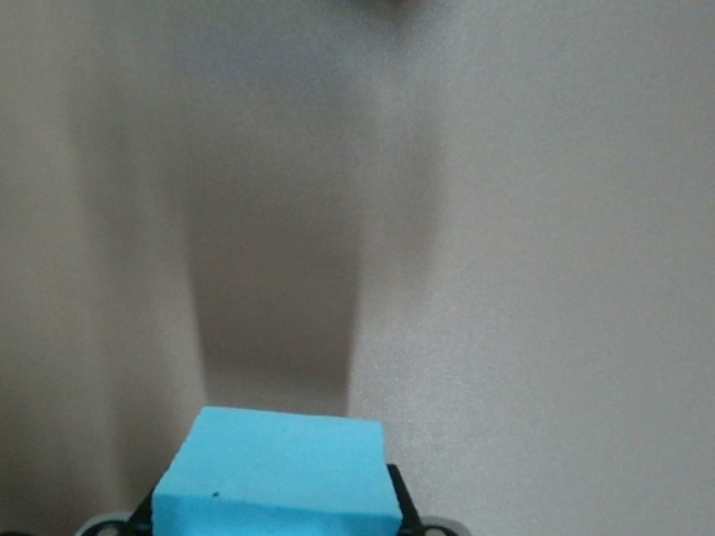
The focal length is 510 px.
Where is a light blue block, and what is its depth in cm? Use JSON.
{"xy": [276, 510], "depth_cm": 11.8}
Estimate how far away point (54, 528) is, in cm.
26.2
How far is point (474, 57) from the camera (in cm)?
18.9
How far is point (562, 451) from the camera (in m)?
0.227
